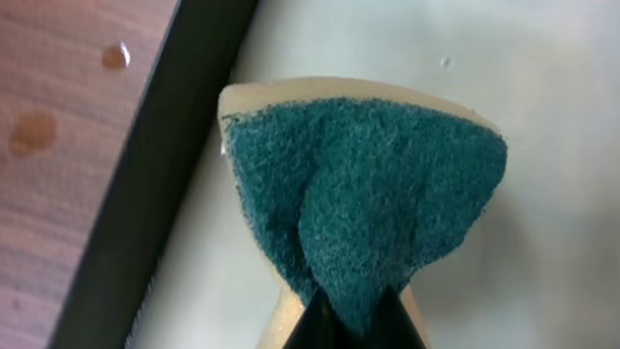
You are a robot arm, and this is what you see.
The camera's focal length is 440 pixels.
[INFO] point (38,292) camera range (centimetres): 17.8
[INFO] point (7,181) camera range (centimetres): 17.9
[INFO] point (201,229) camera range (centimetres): 16.7
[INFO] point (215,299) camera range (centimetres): 16.7
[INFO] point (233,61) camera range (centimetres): 16.3
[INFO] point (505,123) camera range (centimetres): 15.0
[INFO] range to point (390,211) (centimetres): 8.9
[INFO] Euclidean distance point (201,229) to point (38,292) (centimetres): 6.7
